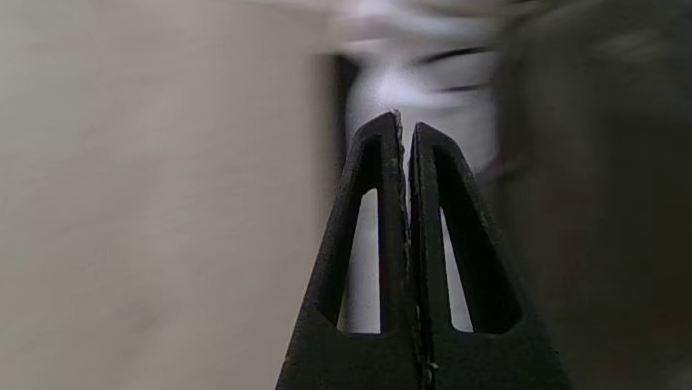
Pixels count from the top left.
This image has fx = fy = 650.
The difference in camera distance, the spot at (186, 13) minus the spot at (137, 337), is 15.8 centimetres.
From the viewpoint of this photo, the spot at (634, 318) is 37.2 centimetres away.
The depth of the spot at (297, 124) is 59.3 centimetres.
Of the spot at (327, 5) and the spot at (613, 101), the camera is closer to the spot at (613, 101).
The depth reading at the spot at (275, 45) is 63.2 centimetres.
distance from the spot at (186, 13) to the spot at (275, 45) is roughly 9.1 centimetres
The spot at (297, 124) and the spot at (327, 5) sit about 15.6 centimetres from each other.
